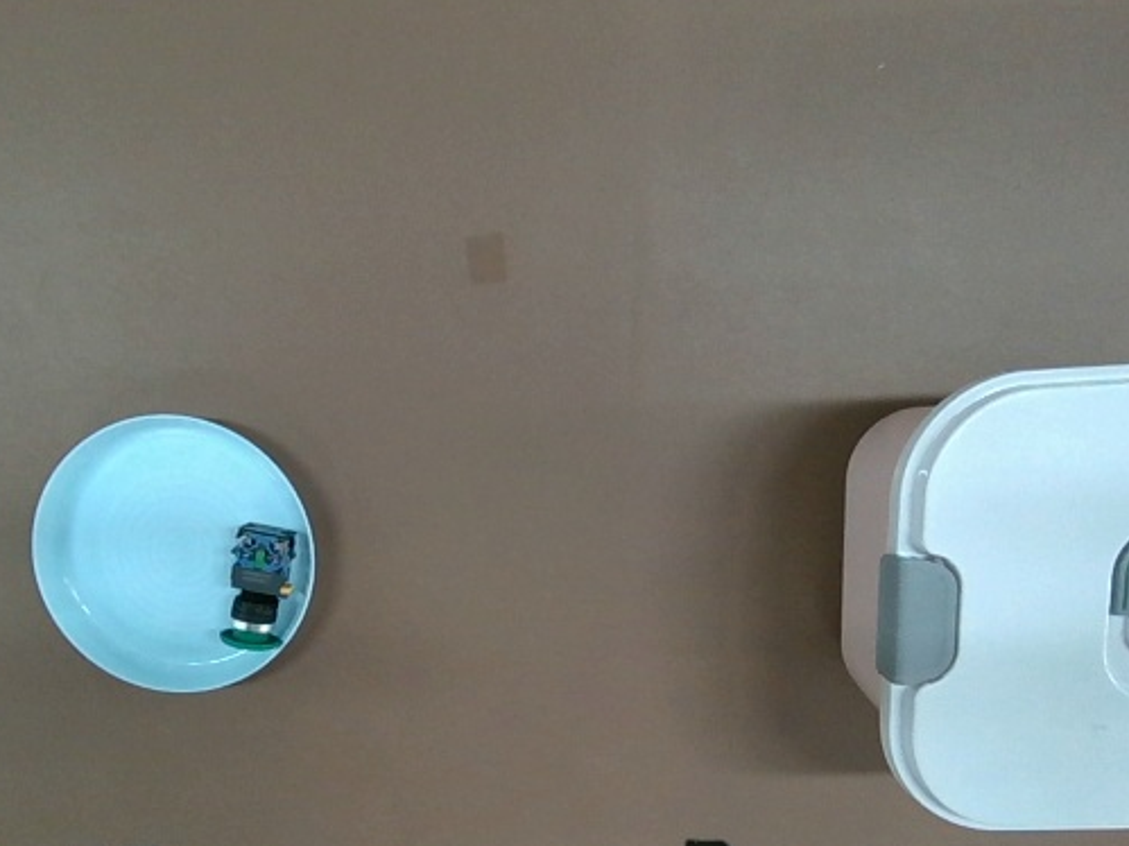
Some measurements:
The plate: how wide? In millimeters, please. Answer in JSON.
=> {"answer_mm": 183}
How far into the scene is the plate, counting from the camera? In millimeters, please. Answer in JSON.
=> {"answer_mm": 576}
